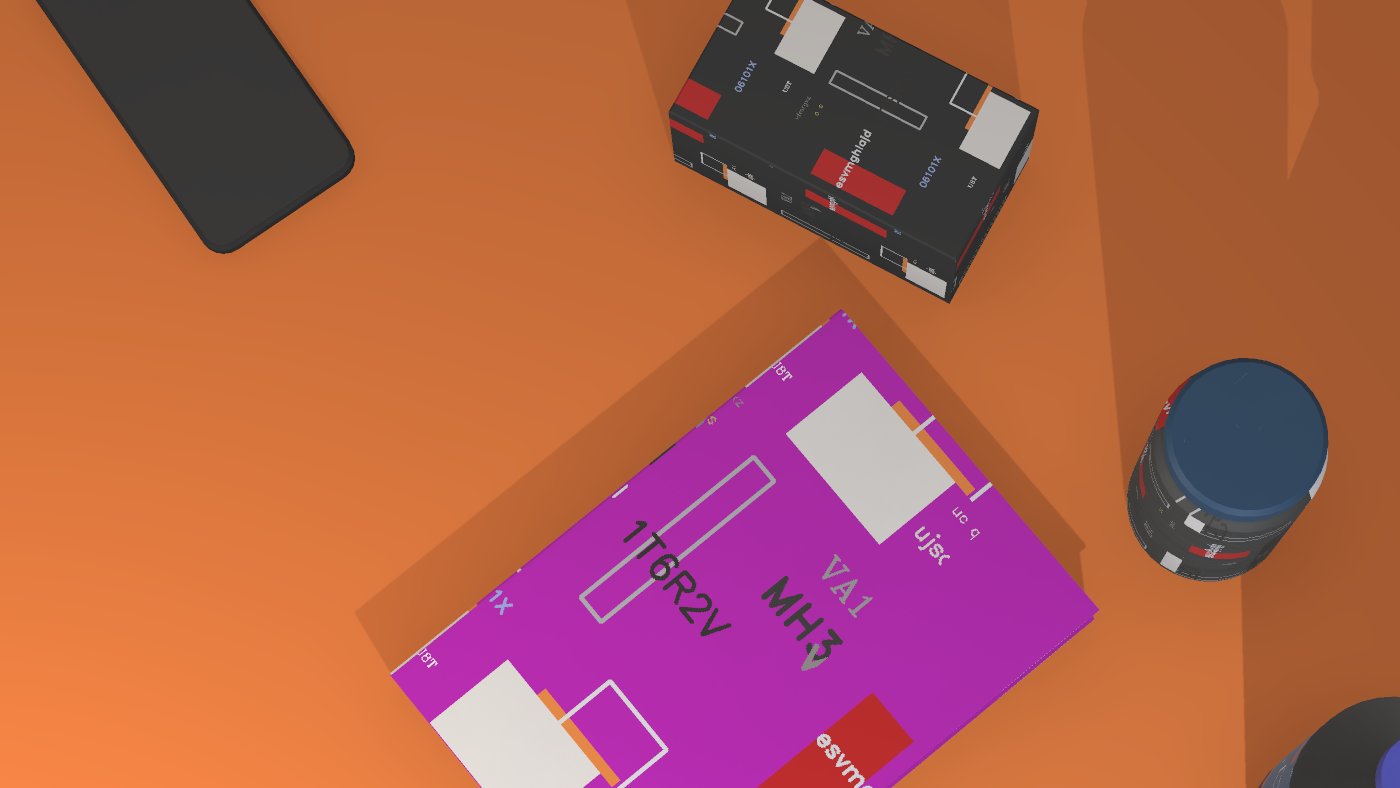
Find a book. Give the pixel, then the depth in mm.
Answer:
(759, 603), 1391 mm

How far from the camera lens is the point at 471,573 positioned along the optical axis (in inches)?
55.95

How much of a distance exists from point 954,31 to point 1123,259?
11.6 cm

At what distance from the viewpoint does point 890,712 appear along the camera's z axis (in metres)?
1.38

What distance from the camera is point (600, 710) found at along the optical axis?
54.47 inches

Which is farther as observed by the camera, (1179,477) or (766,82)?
(766,82)

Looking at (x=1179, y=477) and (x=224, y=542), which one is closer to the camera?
(x=1179, y=477)

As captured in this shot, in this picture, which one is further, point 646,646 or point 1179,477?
point 646,646

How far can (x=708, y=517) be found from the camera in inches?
55.05

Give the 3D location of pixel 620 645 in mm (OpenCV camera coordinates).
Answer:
(-31, 97, 1389)

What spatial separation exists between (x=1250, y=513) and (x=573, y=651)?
0.897 ft

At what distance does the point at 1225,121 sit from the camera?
1.45 m

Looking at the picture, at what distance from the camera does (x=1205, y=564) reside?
1370 millimetres

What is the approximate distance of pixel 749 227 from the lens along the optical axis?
144.8cm

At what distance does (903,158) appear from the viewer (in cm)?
137.9

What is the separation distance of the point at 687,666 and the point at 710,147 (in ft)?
0.66

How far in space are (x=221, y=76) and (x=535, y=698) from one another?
0.29 meters

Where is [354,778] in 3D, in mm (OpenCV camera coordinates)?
(-135, 150, 1405)
